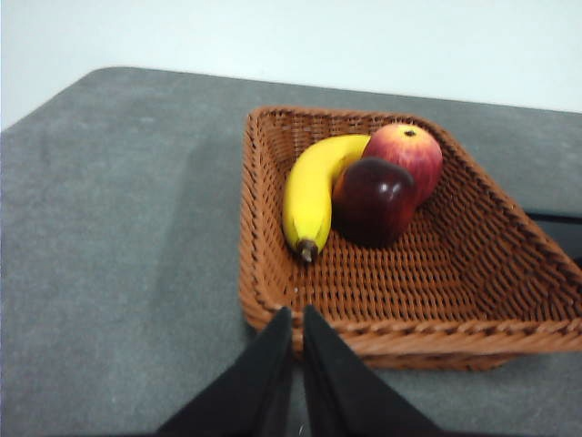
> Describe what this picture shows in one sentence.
A brown woven basket holding a banana and two round reddish fruits sits on a gray surface, with dark gripper fingers visible at the bottom edge.
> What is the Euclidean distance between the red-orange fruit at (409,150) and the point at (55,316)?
Approximately 10.7 inches.
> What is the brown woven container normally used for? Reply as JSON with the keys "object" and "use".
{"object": "basket", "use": "holding or storing items"}
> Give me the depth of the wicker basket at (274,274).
Approximately 9.4 inches.
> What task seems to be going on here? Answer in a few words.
Picking or placing fruit
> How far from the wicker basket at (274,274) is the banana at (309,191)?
Approximately 3.4 inches.
